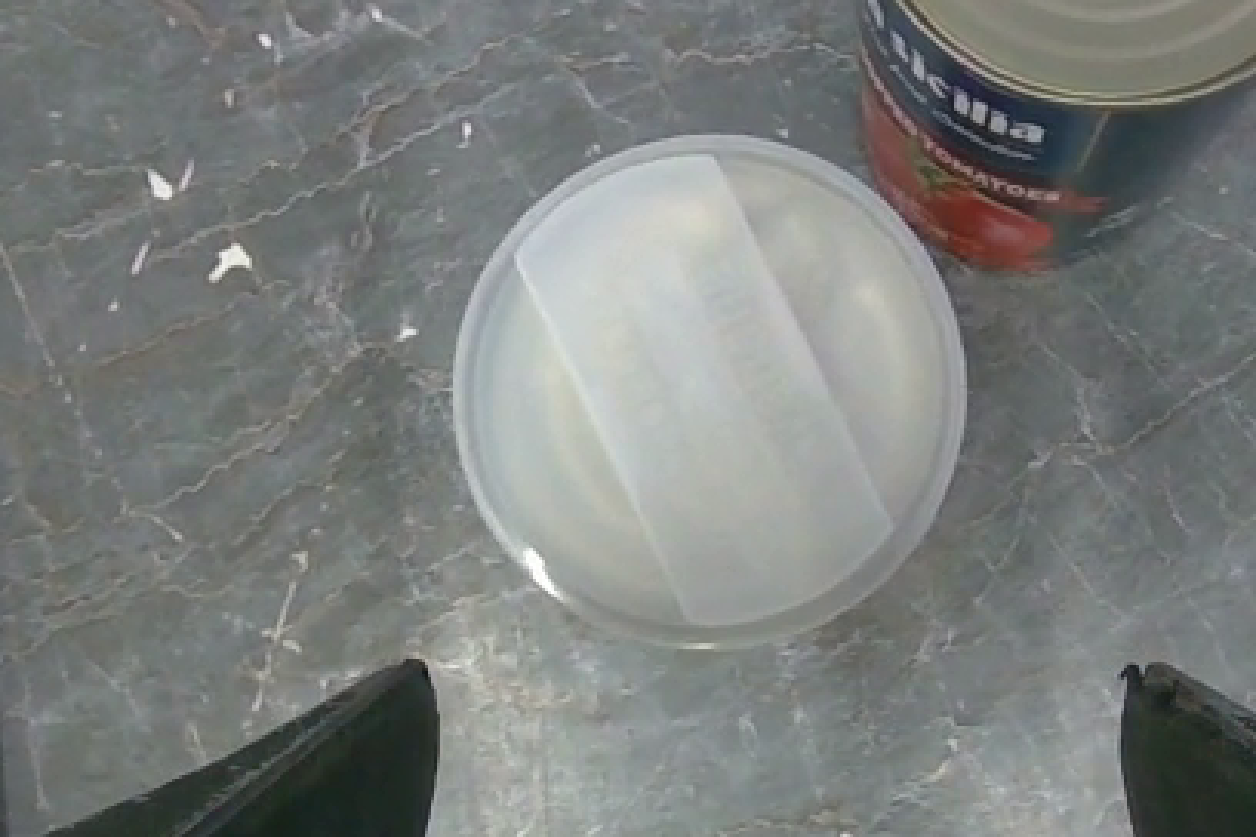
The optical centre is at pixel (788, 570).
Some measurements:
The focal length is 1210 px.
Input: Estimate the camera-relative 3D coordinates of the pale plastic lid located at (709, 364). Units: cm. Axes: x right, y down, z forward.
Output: (-1.0, -2.6, 15.2)
